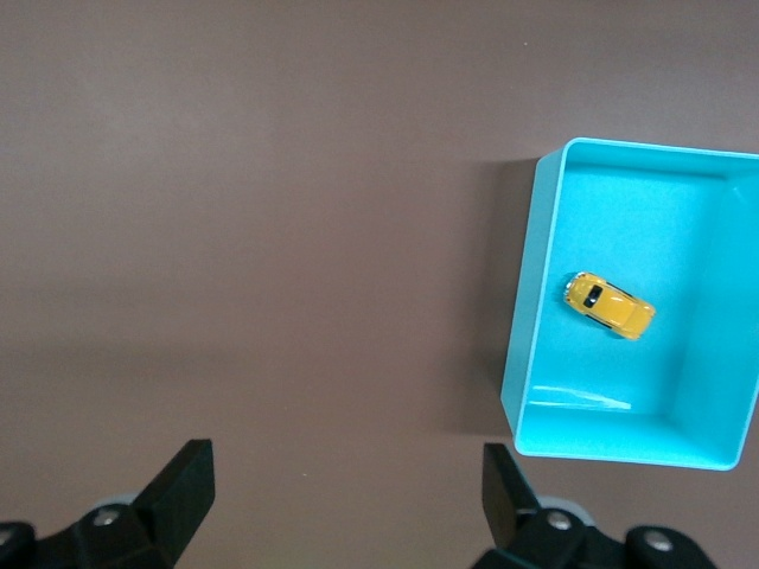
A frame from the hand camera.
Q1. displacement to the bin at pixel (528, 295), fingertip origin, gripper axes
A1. Right: 171 millimeters, up: 11 millimeters and forward: 332 millimeters.

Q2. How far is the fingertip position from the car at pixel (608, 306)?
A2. 439 millimeters.

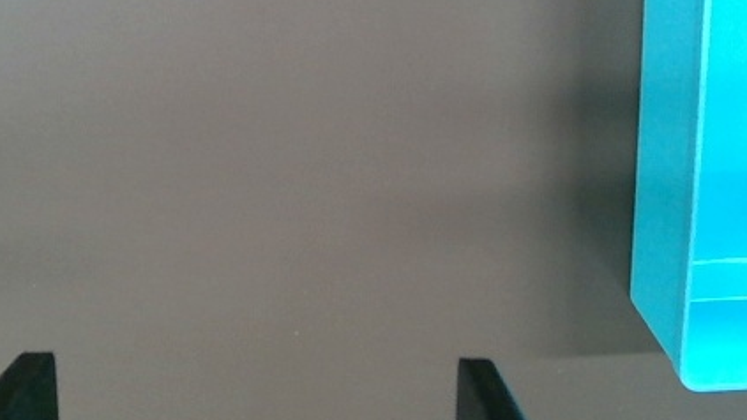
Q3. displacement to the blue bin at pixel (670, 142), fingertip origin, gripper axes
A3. Right: 256 millimeters, up: 14 millimeters and forward: 292 millimeters.

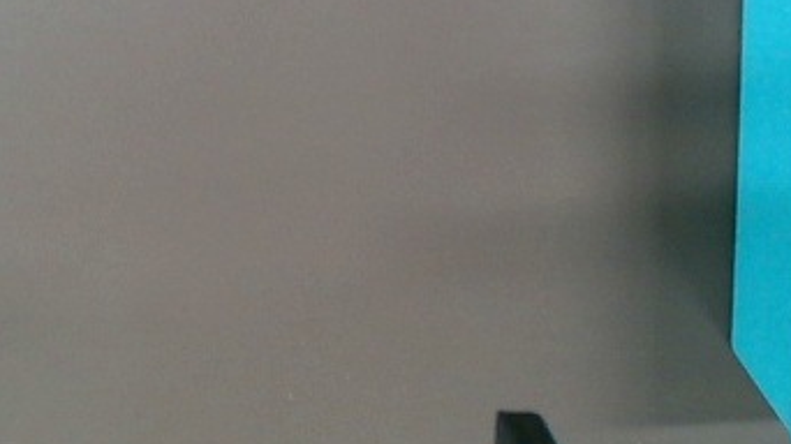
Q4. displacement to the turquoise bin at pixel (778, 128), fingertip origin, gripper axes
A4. Right: 259 millimeters, up: 14 millimeters and forward: 293 millimeters.

